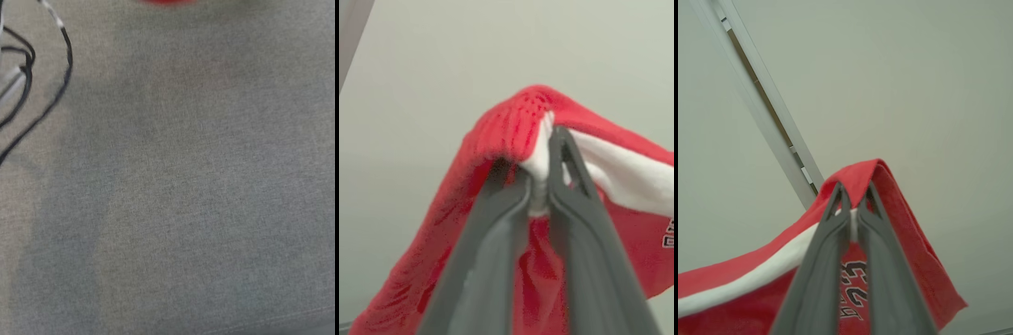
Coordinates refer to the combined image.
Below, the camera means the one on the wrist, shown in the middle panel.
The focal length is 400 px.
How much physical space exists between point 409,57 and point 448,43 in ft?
0.179

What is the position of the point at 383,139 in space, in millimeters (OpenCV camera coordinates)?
(-170, -40, 555)

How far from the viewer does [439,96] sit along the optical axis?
553 mm

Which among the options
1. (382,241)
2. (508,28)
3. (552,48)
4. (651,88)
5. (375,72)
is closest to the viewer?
(375,72)

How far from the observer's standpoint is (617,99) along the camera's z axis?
2.549 ft

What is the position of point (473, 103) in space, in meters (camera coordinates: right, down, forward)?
(-0.050, -0.099, 0.595)

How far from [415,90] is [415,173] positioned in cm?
15.1

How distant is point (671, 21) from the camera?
0.707 meters

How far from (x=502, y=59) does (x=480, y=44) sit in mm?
49

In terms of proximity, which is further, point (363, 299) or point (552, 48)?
point (363, 299)

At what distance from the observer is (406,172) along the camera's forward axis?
613 mm

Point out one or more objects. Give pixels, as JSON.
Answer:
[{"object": "garment", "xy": [654, 235]}]

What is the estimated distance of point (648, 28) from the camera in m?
0.691

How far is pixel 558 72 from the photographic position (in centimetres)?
64.5

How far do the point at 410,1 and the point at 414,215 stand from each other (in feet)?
1.204

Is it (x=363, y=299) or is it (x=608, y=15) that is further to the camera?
(x=363, y=299)

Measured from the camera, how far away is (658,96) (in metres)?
0.846

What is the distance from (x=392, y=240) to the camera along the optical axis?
69.5cm
